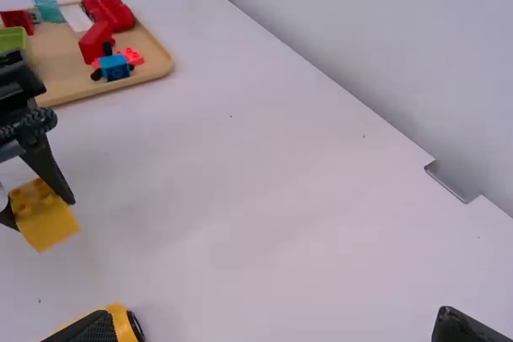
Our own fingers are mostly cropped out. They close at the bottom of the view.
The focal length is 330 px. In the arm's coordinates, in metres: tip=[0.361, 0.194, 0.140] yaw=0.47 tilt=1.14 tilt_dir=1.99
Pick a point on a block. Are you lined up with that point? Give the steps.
Block: pixel (45, 220)
Where the gripper would land if it went straight down: below the picture
Error right in the picture ≈ -0.150 m
Error up in the picture ≈ 0.106 m
Picture right, in the arm's axes = (cos(yaw), sin(yaw)) = (cos(0.47), sin(0.47)) = (0.892, 0.453)
Picture up, in the arm's axes = (-sin(yaw), cos(yaw)) = (-0.453, 0.892)
Move = error right × picture right + error up × picture up = -0.150 × (0.892, 0.453) + 0.106 × (-0.453, 0.892) = (-0.182, 0.027) m
New position = tip + move = (0.361, 0.194) + (-0.182, 0.027) = (0.179, 0.221) m
Length of the move = √((-0.182)² + 0.027²) = 0.184 m
Lined up (within 0.02 m)? 0.184 ≥ 0.02, so no
